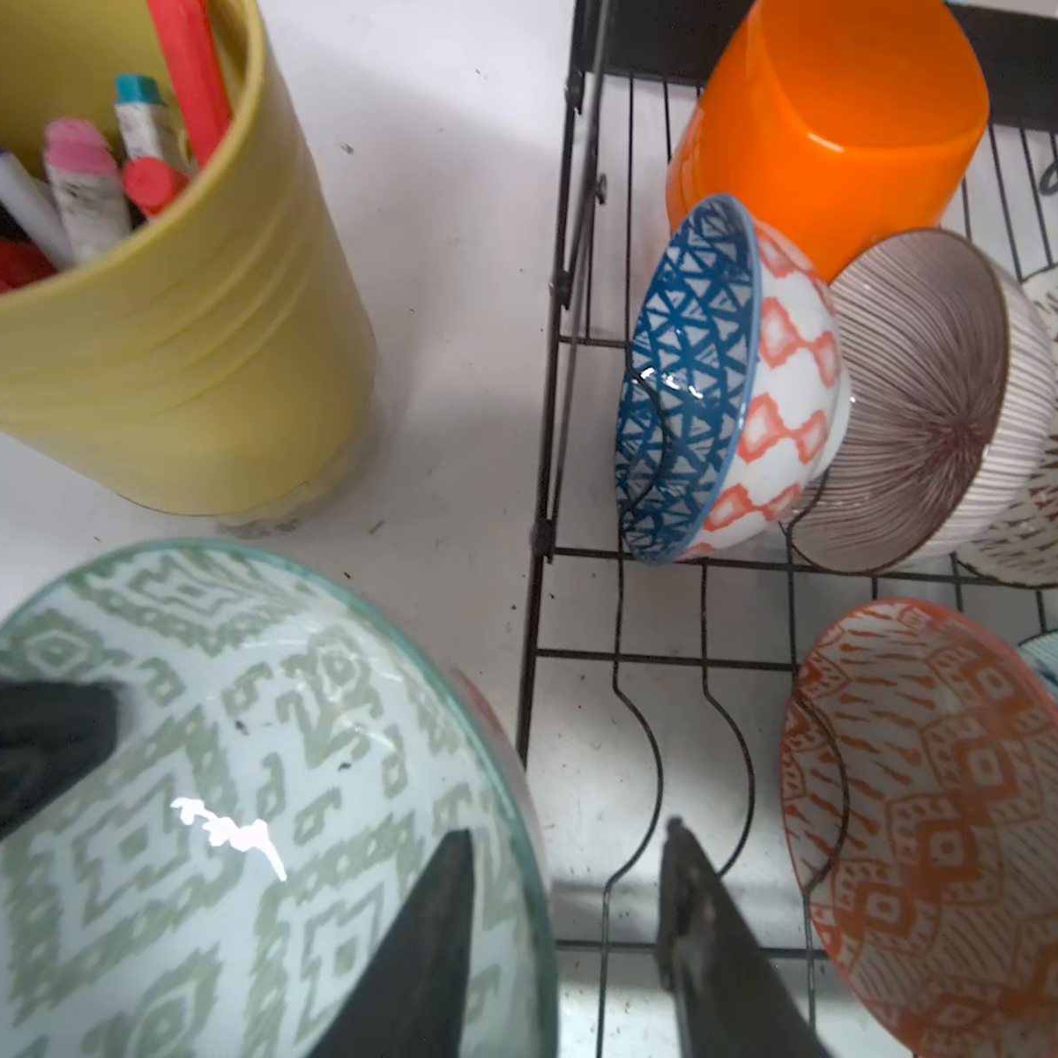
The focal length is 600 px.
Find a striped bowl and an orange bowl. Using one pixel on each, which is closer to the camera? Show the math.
Striped bowl: pixel (918, 393), depth ~ 24.2 cm
Orange bowl: pixel (825, 120), depth ~ 20.4 cm
Depths: 20.4 < 24.2
Closer to the camera: orange bowl
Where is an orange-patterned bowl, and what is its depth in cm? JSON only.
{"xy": [935, 825], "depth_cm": 21.3}
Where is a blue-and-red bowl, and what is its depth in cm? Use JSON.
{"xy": [689, 384], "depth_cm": 25.6}
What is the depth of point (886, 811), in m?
0.22
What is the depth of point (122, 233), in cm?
15.0
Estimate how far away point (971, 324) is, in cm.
19.0
